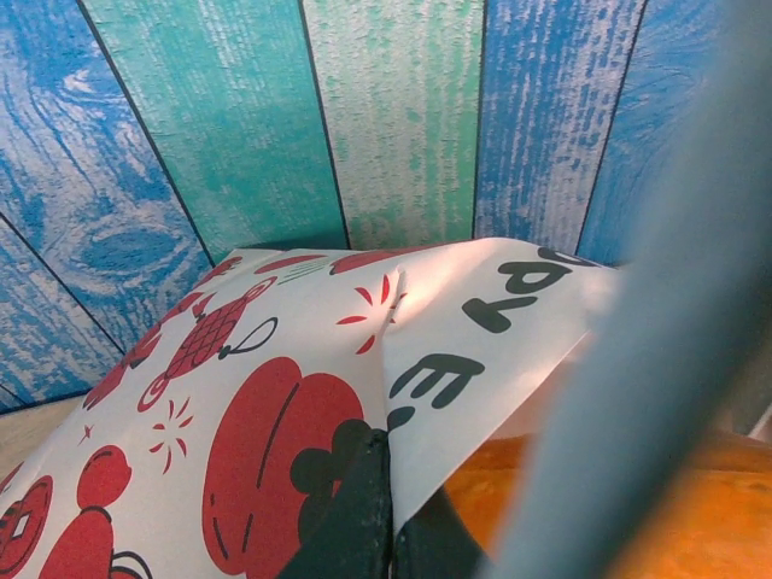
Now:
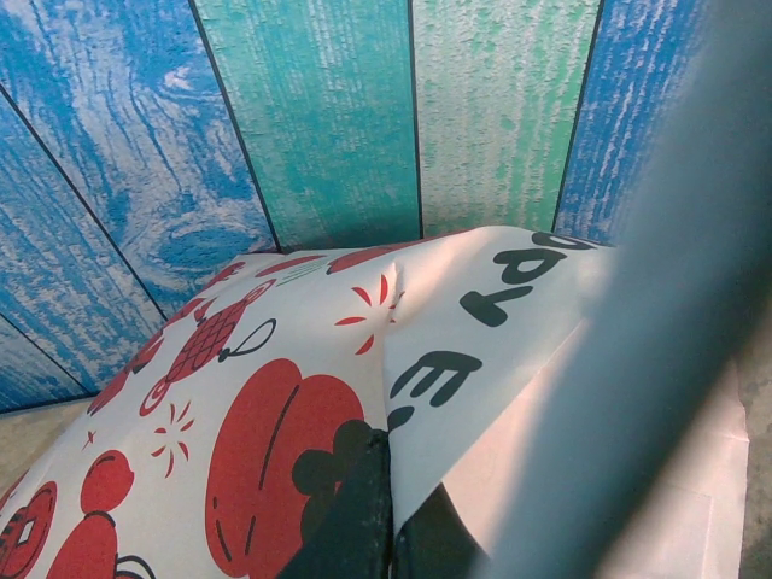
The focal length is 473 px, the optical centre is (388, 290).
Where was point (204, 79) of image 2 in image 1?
[105, 81]
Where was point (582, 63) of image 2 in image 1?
[476, 56]
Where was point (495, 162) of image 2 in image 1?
[407, 154]
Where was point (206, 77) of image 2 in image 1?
[107, 80]
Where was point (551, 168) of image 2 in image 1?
[463, 158]
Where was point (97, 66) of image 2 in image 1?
out of view
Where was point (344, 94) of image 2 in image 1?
[248, 93]
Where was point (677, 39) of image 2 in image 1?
[563, 31]
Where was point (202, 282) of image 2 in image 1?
[130, 285]
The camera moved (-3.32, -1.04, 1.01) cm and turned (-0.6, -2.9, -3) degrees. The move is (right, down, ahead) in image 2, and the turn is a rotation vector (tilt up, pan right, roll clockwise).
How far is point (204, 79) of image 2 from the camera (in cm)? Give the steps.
Same point in image 1: (105, 81)
Lens distortion: small
With the camera's turn undone = (105, 81) rotated by (0.6, 2.9, 3) degrees = (146, 67)
Shift in x = 146 - 204 = -58 px
Pixels from centre = 146 - 388 = -242 px
Depth = (focal length · move right - pixels from centre · move ahead) / shift = (473 · (-3.32) - (-242) · 1.01) / (-58) = (-1570.36 - (-244.42)) / (-58) = -1325.94 / (-58) = 22.9 cm
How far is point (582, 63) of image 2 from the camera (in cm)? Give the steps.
Same point in image 1: (476, 56)
Lens distortion: small
With the camera's turn undone = (476, 56) rotated by (0.6, 2.9, 3) degrees = (514, 53)
Shift in x = 514 - 582 = -68 px
Pixels from centre = 514 - 388 = 126 px
Depth = (focal length · move right - pixels from centre · move ahead) / shift = (473 · (-3.32) - 126 · 1.01) / (-68) = (-1570.36 - 127.26) / (-68) = -1697.62 / (-68) = 25.0 cm
